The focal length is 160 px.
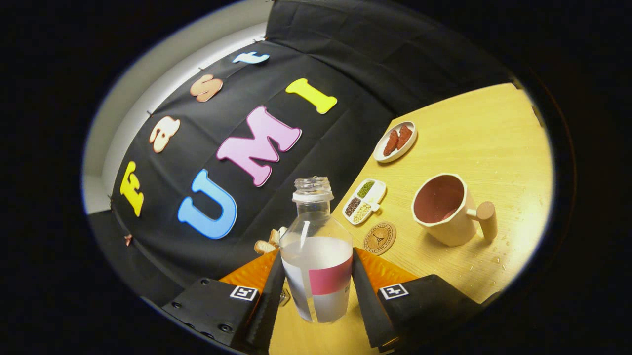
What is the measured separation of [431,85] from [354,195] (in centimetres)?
92.7

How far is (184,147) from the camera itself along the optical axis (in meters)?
0.61

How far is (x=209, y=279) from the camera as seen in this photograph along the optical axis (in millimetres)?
63

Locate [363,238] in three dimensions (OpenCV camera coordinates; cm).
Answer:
(11.7, 17.0, 40.6)

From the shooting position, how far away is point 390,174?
1.740ft

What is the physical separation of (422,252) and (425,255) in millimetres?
11

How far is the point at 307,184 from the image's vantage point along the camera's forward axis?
118mm

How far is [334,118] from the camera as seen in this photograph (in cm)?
83.5

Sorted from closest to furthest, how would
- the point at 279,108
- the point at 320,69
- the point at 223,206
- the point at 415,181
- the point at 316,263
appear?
the point at 316,263
the point at 415,181
the point at 223,206
the point at 279,108
the point at 320,69

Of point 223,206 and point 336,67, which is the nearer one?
point 223,206

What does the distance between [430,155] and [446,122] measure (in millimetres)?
205

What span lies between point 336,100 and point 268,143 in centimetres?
51.1

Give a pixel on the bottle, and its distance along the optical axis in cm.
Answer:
(316, 251), 10.2 cm

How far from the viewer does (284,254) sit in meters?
0.11

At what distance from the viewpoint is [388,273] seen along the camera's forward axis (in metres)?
0.09

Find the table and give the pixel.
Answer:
(493, 133)

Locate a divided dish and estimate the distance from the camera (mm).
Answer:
[364, 201], 505 mm

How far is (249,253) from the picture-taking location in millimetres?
657

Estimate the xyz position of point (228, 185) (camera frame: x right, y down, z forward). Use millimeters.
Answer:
(-424, 9, 662)

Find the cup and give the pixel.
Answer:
(452, 209)

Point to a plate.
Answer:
(389, 157)

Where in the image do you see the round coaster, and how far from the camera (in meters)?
[379,238], 0.354 meters

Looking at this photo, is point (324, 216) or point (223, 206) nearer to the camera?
point (324, 216)
